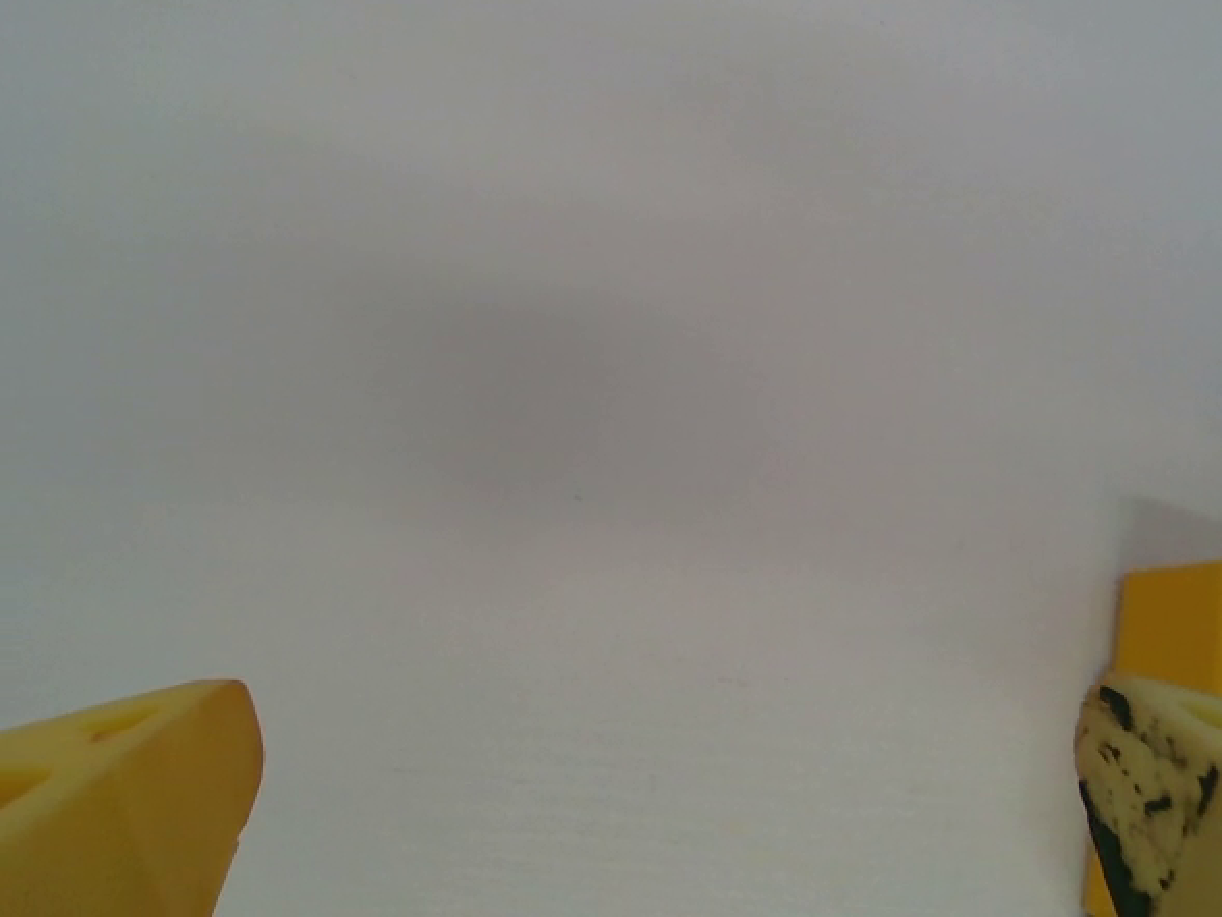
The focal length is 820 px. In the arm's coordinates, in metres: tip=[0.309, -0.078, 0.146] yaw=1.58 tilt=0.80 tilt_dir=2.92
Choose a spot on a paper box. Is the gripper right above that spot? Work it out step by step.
Paper box: pixel (1208, 627)
Where the gripper would land: (559, 699)
Gap right in the picture ≈ 0.169 m
Gap up in the picture ≈ 0.019 m
Picture right, in the arm's axes = (cos(yaw), sin(yaw)) = (cos(1.58), sin(1.58)) = (-0.009, 1.000)
Picture up, in the arm's axes = (-sin(yaw), cos(yaw)) = (-1.000, -0.009)
Move = gap right × picture right + gap up × picture up = 0.169 × (-0.009, 1.000) + 0.019 × (-1.000, -0.009) = (-0.021, 0.169) m
New position = tip + move = (0.309, -0.078) + (-0.021, 0.169) = (0.288, 0.091) m
Distance to move = √((-0.021)² + 0.169²) = 0.170 m
Lined up (within 0.02 m)? 0.170 ≥ 0.02, so no
